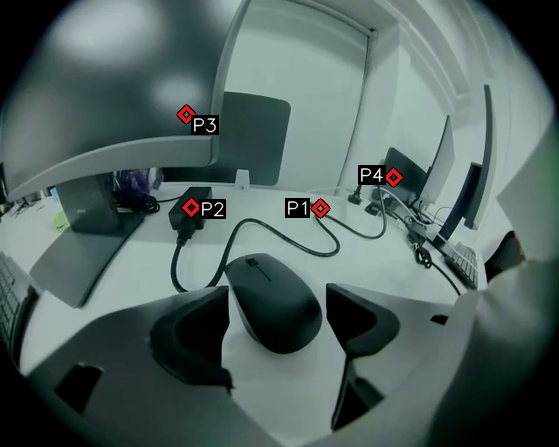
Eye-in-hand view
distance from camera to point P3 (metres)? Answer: 0.046
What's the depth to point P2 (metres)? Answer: 0.187
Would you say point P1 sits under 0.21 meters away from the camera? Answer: no
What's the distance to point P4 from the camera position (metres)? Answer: 0.460
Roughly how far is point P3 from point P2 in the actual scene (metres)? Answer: 0.172
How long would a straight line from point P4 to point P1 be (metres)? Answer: 0.442
